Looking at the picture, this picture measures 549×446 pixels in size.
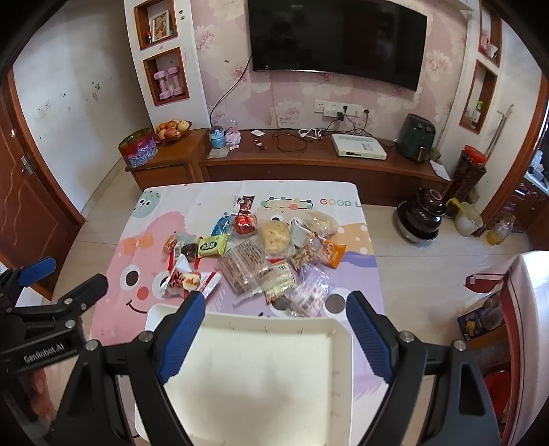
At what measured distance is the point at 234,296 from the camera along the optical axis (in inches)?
15.18

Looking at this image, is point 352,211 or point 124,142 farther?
point 124,142

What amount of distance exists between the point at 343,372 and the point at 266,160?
3.662 feet

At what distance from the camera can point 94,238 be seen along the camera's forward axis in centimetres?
133.6

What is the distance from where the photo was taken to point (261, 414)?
0.252 m

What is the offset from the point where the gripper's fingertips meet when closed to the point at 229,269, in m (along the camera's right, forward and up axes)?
(-0.085, 0.244, -0.024)

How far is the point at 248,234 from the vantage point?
1.515 feet

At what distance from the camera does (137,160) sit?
38.62 inches

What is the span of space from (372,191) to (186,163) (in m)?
1.182

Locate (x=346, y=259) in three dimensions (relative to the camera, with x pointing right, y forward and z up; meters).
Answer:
(0.148, 0.420, -0.049)

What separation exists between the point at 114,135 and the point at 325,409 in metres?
2.879

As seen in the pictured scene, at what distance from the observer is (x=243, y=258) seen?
379 millimetres

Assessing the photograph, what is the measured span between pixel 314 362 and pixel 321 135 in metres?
1.360

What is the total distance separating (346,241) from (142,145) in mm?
1176

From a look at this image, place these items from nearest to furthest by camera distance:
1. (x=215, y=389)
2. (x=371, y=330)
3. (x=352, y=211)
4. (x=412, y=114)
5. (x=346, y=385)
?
(x=371, y=330)
(x=346, y=385)
(x=215, y=389)
(x=352, y=211)
(x=412, y=114)

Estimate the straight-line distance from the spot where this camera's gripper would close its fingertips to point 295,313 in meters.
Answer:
0.238

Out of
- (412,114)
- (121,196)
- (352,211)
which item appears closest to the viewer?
(352,211)

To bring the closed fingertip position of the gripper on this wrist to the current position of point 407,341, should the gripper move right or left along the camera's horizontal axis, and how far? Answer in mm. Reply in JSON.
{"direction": "right", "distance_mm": 54}

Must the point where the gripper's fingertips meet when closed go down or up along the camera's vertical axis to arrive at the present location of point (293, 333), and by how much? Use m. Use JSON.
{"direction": "down", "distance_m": 0.132}

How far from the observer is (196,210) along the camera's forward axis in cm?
52.1

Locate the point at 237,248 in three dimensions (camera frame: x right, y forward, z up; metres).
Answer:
(-0.071, 0.397, -0.023)

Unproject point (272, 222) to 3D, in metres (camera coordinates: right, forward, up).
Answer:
(-0.006, 0.446, 0.030)

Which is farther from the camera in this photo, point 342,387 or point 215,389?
point 215,389

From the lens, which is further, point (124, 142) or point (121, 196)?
point (121, 196)

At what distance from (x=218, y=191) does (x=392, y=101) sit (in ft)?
4.486

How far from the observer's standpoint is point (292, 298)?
13.20 inches

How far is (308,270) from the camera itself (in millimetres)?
360
